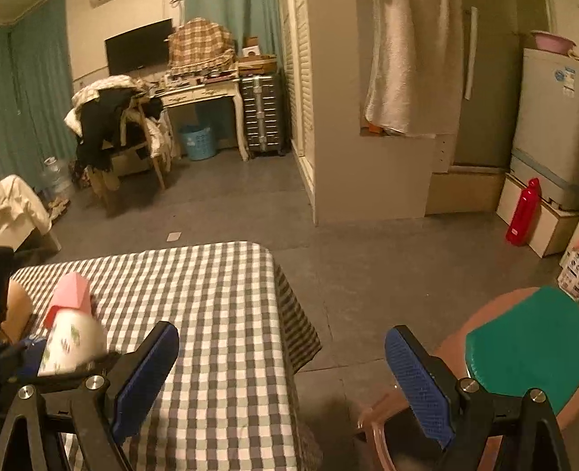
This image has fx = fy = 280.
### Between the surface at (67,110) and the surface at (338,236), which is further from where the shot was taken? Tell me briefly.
The surface at (67,110) is further.

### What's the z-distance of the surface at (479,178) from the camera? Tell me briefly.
Somewhere near 1.31 metres.

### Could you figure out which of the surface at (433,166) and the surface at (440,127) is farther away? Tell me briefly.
That's the surface at (433,166).

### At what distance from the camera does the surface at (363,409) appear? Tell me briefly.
Its depth is about 0.65 metres.

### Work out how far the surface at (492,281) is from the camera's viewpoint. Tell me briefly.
Estimated at 0.99 metres.

